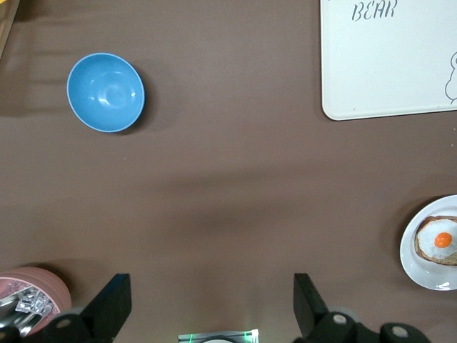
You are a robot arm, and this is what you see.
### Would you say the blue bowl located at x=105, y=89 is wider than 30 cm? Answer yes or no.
No.

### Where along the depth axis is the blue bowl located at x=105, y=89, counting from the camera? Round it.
The camera is 0.51 m from the blue bowl located at x=105, y=89.

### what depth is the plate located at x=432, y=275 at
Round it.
0.60 m.

